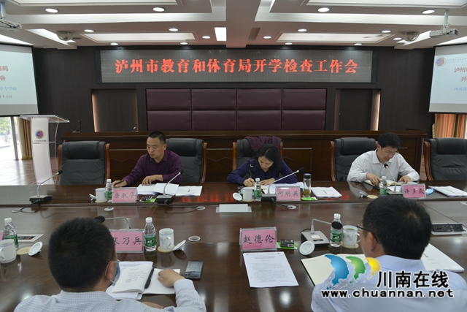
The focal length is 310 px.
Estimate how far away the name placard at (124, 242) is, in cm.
166.4
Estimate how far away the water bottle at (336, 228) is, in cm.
170.9
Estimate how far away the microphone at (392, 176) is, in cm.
283.4
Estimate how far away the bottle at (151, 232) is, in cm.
166.6
